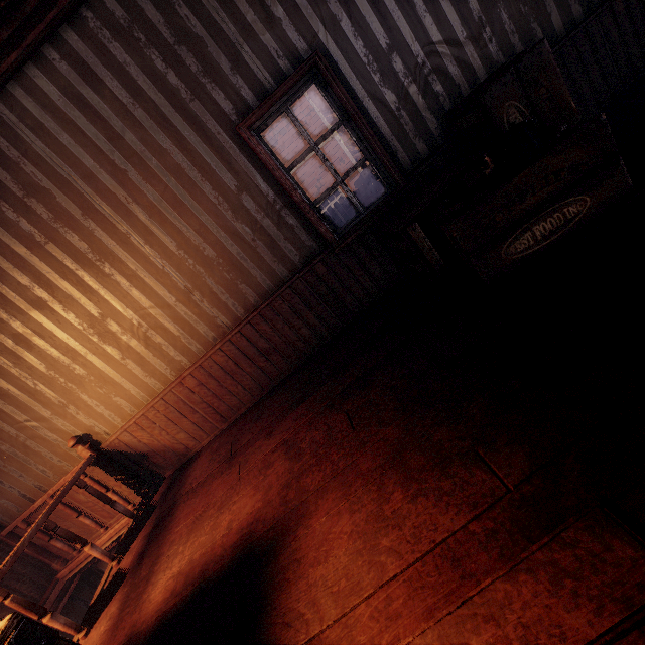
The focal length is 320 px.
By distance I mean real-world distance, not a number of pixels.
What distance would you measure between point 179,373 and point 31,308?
1603 mm

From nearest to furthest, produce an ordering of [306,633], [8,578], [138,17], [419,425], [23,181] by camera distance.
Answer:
1. [306,633]
2. [419,425]
3. [138,17]
4. [23,181]
5. [8,578]

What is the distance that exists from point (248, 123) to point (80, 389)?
3.43 meters

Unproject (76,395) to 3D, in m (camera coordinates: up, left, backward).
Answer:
(-0.84, 2.83, -3.70)

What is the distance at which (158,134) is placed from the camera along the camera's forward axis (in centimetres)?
307

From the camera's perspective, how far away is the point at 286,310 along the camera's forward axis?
12.2 ft

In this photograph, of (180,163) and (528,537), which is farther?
(180,163)

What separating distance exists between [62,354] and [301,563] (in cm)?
340

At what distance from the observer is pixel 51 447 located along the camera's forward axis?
385cm

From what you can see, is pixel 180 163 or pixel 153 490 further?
pixel 153 490

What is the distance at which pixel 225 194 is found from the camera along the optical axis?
10.8ft

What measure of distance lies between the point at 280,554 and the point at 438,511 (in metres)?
1.05

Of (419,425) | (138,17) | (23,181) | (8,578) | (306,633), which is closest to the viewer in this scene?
(306,633)

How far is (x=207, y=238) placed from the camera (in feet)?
11.2

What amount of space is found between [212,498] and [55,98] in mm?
3877

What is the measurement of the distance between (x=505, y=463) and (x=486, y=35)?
3995mm

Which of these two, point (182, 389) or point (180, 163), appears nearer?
point (180, 163)

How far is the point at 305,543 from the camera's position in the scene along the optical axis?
1876mm

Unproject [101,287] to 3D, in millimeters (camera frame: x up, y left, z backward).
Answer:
(366, 2331, -3398)

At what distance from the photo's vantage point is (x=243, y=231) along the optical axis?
11.3ft

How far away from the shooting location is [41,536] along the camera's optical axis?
405 cm

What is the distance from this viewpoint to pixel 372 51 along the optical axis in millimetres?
3119

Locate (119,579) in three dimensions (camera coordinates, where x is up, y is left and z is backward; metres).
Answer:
(-2.41, 1.90, -3.02)
